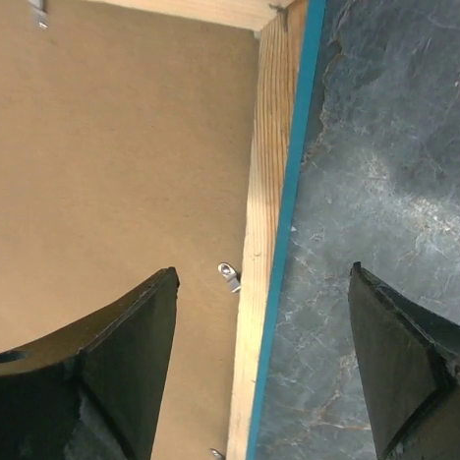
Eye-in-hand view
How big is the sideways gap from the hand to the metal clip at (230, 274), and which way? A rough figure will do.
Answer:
0.02 m left
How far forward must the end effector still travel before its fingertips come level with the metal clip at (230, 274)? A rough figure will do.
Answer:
0.04 m
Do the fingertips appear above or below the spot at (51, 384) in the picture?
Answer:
above
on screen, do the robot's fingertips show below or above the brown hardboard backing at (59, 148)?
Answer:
below
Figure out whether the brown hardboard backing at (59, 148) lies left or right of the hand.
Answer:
left
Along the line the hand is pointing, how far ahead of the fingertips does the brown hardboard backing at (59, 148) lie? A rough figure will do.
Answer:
0.10 m
